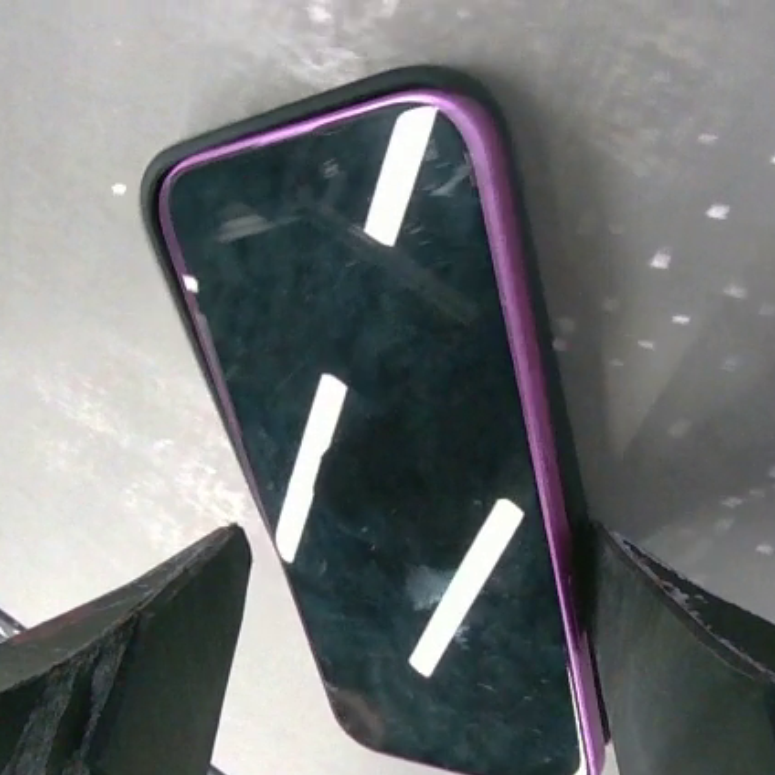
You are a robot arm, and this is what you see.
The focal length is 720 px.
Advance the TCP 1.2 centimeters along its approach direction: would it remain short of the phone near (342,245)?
Yes.
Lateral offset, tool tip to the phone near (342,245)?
That's 0.013 meters to the left.
